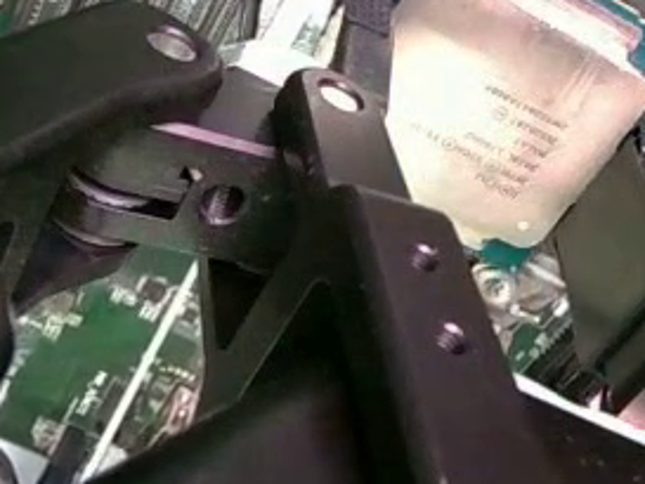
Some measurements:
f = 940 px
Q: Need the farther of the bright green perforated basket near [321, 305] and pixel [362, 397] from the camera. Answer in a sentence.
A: I can't spot any bright green perforated basket.
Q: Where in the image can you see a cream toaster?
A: The camera can't see the cream toaster from here.
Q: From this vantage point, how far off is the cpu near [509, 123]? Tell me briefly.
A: Around 14.6 cm.
